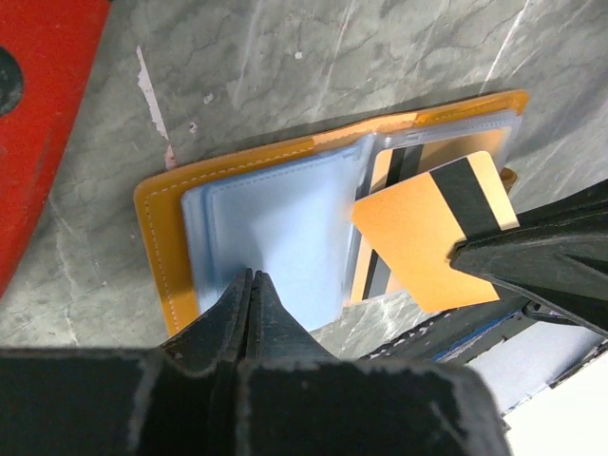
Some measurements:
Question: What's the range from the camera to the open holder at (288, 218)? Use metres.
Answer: 0.144 metres

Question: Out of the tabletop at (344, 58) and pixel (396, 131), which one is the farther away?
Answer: pixel (396, 131)

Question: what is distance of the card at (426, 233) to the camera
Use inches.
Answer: 6.6 inches

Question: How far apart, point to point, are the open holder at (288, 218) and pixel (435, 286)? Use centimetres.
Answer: 8.3 centimetres

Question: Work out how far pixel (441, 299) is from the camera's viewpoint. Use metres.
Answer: 0.193 metres

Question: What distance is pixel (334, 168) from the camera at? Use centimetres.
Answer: 14.1 centimetres

